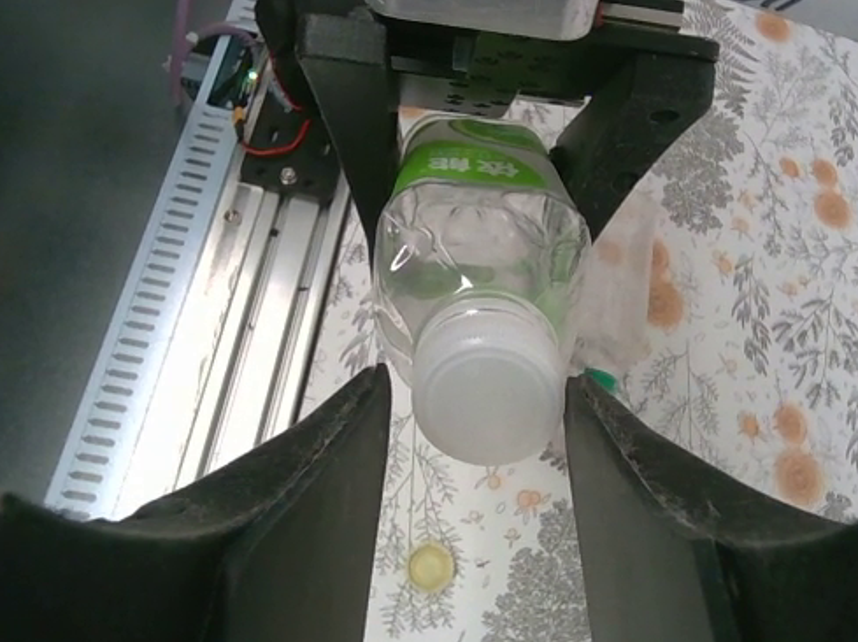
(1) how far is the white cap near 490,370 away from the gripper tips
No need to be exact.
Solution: Roughly 1 centimeter.
